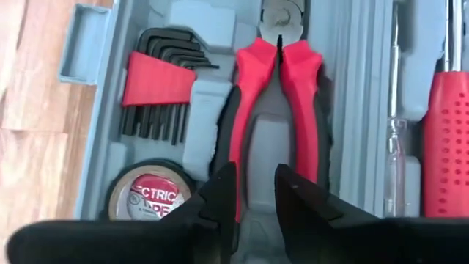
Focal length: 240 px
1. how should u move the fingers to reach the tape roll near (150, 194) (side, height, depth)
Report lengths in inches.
left by 2.1, down by 0.5 and forward by 0.1
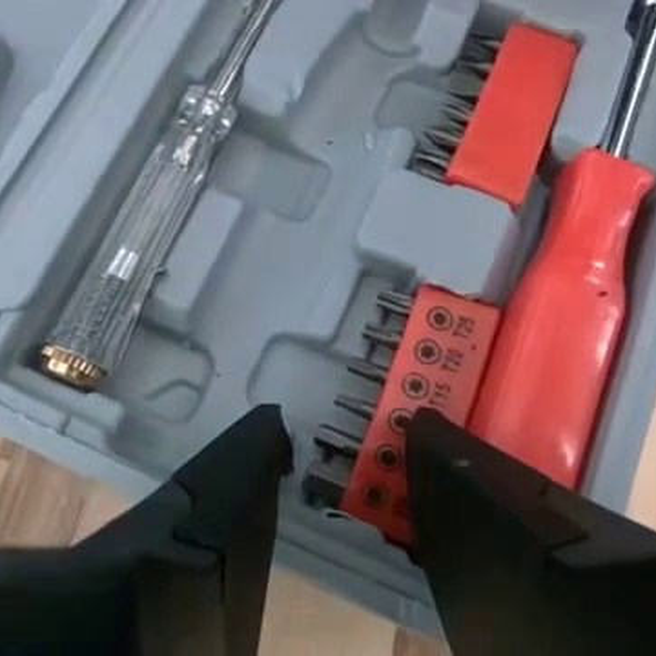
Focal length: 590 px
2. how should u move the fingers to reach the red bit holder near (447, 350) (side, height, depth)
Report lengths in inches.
right by 0.7, up by 0.6 and forward by 0.3
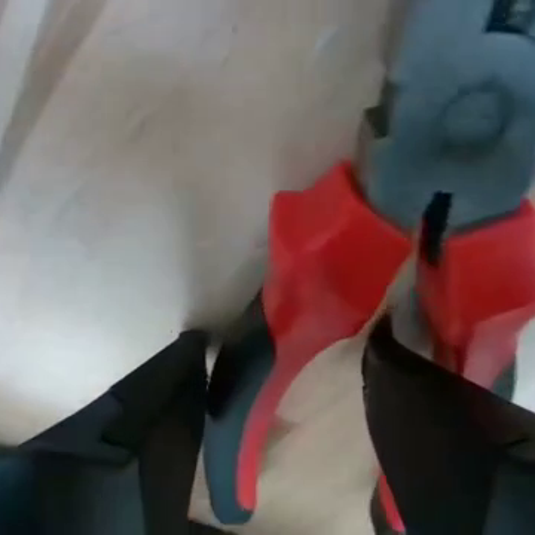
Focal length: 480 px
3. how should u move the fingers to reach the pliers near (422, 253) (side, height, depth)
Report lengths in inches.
right by 0.7, up by 1.3 and back by 1.0
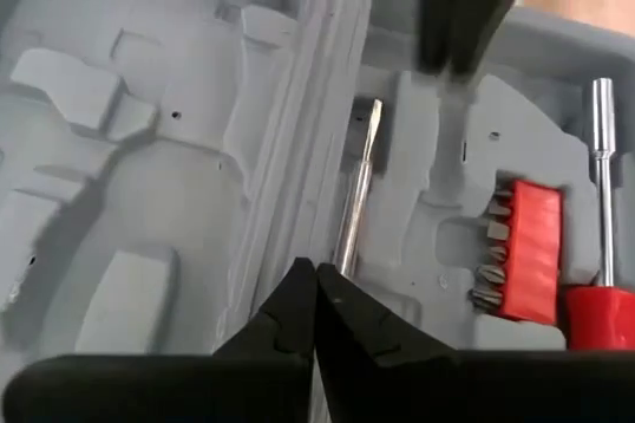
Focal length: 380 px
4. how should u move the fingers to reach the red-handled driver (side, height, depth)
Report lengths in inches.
right by 4.4, up by 0.1 and forward by 1.5
